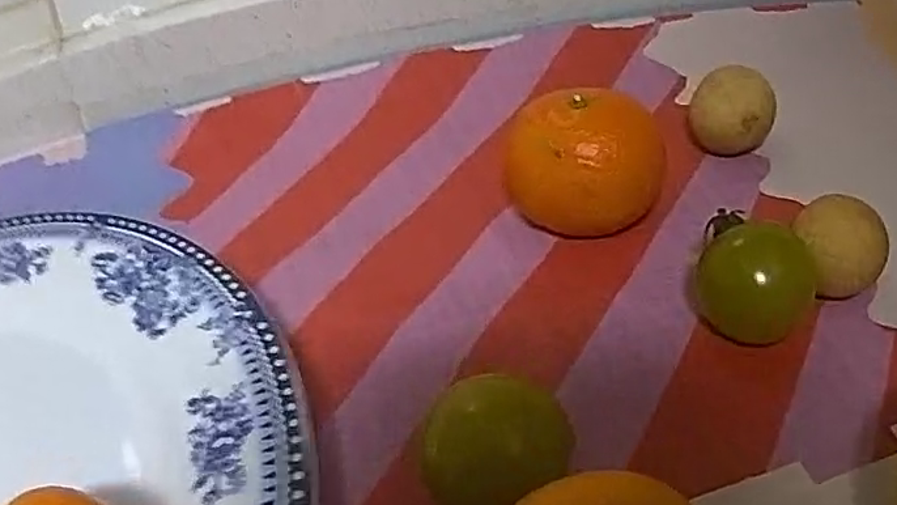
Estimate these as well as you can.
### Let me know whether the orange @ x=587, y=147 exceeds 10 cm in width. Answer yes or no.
No

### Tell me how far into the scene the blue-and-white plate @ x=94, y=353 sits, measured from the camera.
Around 17.6 cm

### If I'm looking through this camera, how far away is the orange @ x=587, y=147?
Around 19.7 cm

